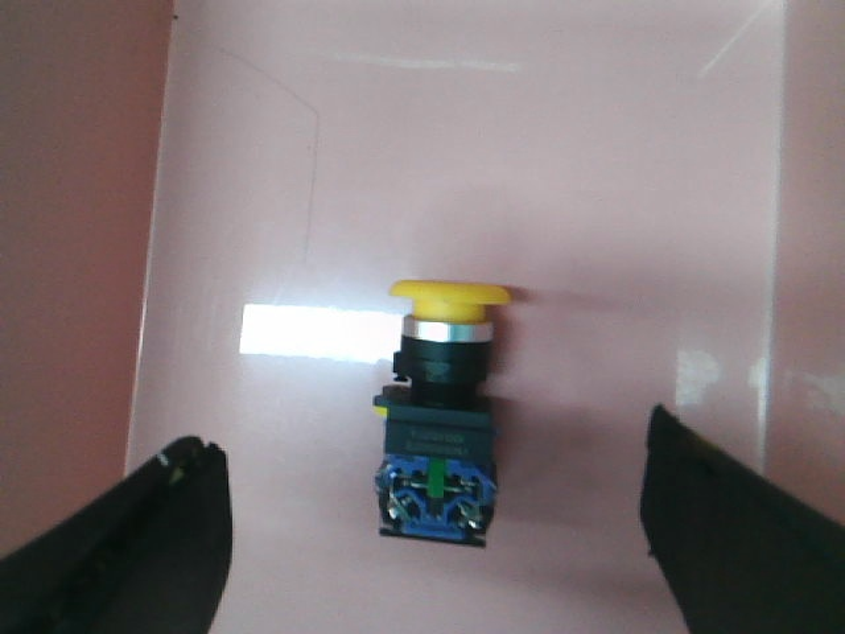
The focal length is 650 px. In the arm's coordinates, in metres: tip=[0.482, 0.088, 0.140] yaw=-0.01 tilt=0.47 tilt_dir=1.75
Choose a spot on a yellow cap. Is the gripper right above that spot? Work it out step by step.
Yellow cap: pixel (453, 303)
Spot straight below the gripper: (459, 435)
Error right in the picture ≈ 0.000 m
Error up in the picture ≈ 0.040 m
Picture right, in the arm's axes = (cos(yaw), sin(yaw)) = (cos(-0.01), sin(-0.01)) = (1.000, -0.010)
Picture up, in the arm's axes = (-sin(yaw), cos(yaw)) = (0.010, 1.000)
Move = error right × picture right + error up × picture up = 0.000 × (1.000, -0.010) + 0.040 × (0.010, 1.000) = (0.000, 0.040) m
New position = tip + move = (0.482, 0.088) + (0.000, 0.040) = (0.482, 0.128) m
Length of the move = √(0.000² + 0.040²) = 0.040 m
Lined up (within 0.02 m)? 0.040 ≥ 0.02, so no
